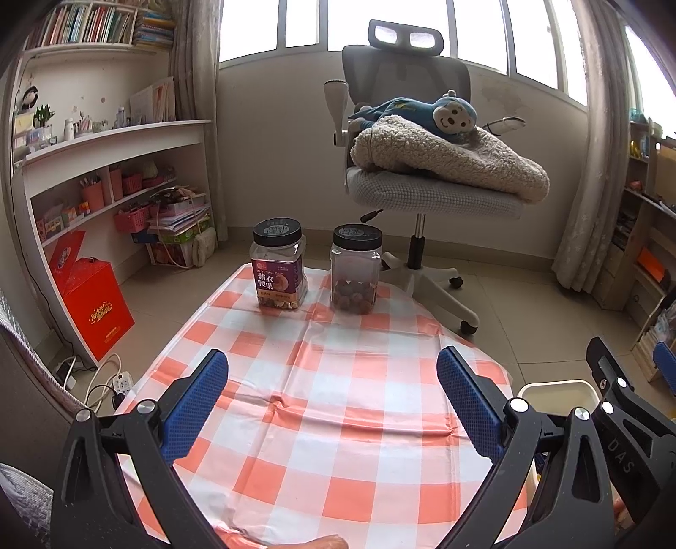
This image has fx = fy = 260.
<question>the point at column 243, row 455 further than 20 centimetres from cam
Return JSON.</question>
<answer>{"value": true}</answer>
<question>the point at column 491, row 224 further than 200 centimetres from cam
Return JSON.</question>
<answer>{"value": false}</answer>
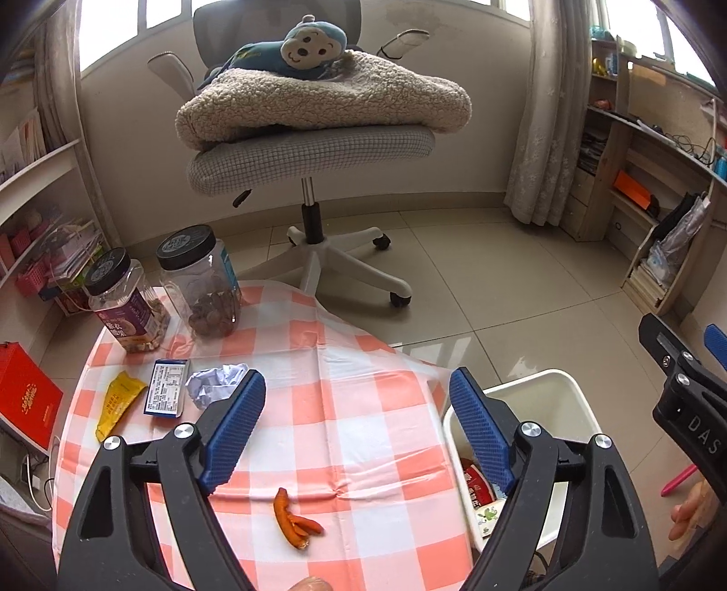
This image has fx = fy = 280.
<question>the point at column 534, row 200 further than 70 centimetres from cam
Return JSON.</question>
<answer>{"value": true}</answer>
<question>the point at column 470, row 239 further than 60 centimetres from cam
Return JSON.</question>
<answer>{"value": true}</answer>
